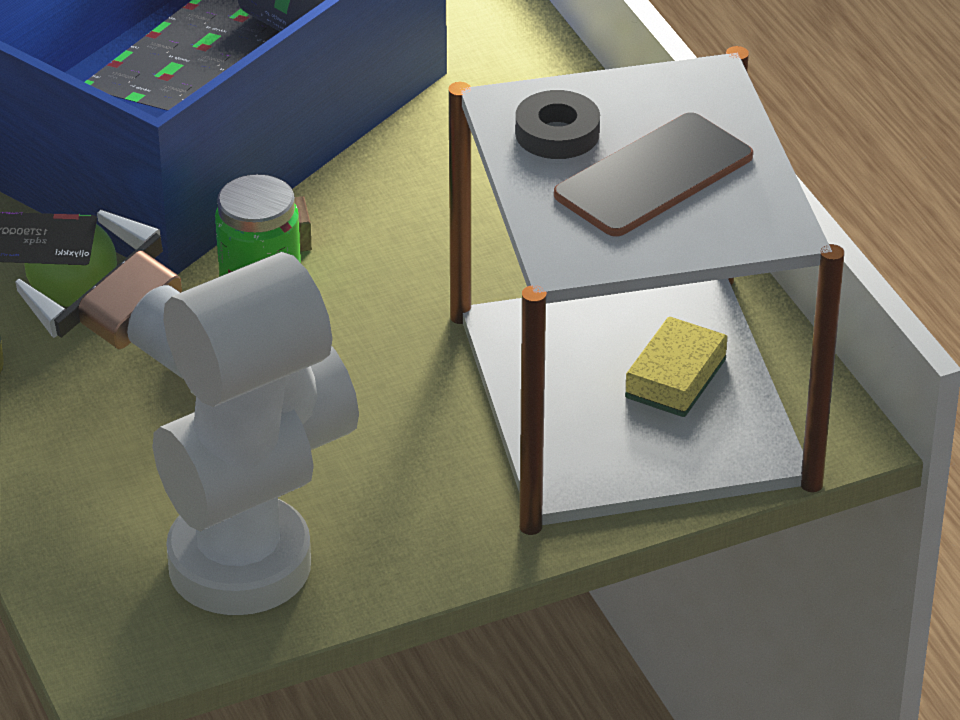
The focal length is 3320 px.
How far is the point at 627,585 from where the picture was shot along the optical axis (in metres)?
3.553

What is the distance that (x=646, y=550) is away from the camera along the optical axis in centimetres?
270.6

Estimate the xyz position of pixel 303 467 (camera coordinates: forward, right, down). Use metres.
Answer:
(2.595, -0.138, 0.084)

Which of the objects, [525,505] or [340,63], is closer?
[525,505]

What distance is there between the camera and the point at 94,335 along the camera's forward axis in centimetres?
290.9

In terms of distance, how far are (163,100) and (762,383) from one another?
0.641 metres

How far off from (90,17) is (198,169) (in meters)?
0.339

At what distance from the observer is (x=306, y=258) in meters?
2.991

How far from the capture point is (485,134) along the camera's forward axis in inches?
106.98

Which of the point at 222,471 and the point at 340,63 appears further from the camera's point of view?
the point at 340,63

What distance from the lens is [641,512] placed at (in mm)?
2738

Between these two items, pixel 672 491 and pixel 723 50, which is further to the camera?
pixel 723 50

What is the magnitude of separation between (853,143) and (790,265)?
173.2 centimetres

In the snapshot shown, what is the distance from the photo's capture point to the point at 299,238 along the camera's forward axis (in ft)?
9.603

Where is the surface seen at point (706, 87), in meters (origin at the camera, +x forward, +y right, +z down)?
(2.767, 0.189, -0.227)

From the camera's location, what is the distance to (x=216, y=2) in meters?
3.223

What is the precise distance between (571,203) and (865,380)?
0.364 metres
